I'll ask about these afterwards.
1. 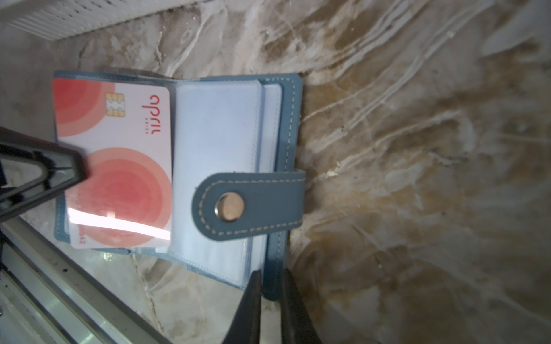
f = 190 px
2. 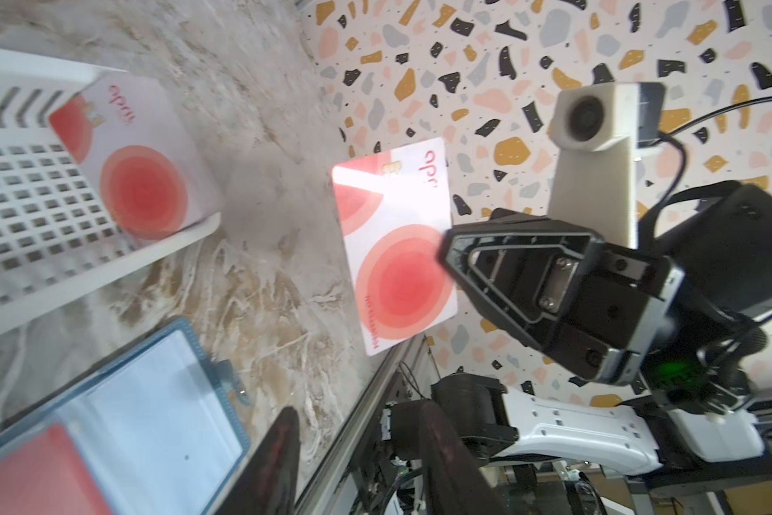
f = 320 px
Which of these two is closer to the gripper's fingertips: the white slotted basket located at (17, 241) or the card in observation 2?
The card

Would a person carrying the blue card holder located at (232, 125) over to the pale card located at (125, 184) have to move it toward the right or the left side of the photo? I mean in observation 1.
Left

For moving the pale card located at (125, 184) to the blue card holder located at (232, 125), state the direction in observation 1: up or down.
Up

